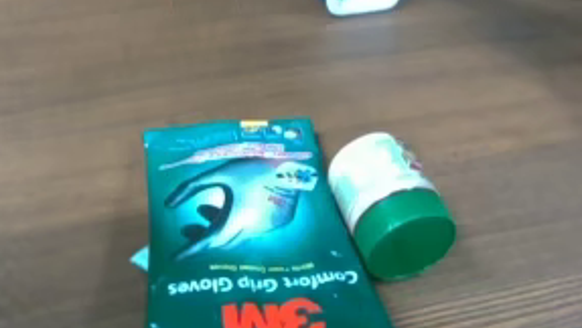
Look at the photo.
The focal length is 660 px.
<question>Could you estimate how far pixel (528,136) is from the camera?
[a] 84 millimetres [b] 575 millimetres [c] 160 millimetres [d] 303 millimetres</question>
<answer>b</answer>
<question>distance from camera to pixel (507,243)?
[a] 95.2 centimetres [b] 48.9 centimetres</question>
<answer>b</answer>
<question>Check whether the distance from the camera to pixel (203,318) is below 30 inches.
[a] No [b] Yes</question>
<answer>b</answer>
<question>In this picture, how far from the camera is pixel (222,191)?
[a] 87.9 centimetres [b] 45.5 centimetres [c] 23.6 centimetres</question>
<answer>b</answer>
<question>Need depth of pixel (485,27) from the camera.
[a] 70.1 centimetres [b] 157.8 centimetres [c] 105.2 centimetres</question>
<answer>a</answer>
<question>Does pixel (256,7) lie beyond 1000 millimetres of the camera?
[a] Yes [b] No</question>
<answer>b</answer>
